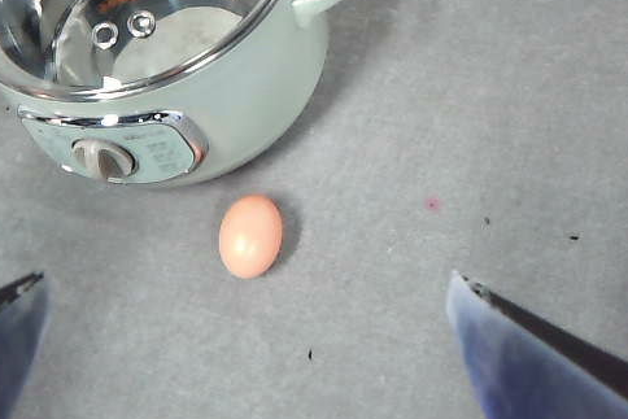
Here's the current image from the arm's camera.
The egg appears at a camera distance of 38.3 centimetres.
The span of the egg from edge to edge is 4.4 centimetres.
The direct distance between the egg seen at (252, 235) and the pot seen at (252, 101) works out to 8.7 centimetres.
